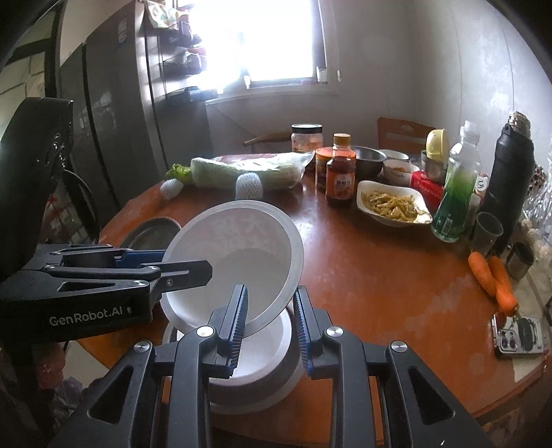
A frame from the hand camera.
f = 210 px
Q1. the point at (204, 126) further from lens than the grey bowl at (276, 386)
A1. yep

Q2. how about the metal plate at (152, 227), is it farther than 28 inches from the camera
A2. nope

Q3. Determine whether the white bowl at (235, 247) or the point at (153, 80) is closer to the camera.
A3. white bowl at (235, 247)

